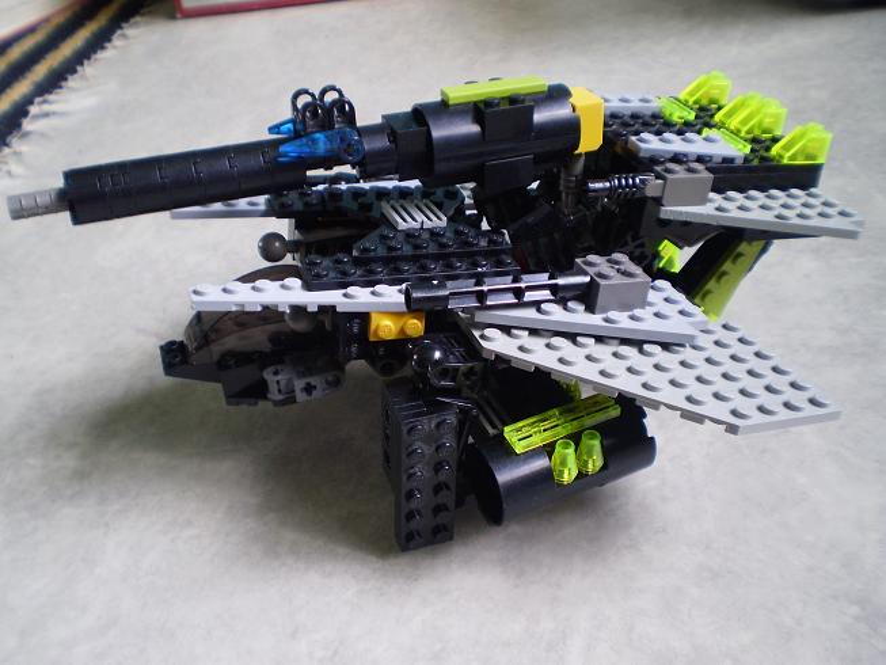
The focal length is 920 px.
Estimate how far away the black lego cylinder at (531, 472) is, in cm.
26.3
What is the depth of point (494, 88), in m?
0.286
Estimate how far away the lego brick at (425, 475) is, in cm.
27.1
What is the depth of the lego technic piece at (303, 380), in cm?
27.5
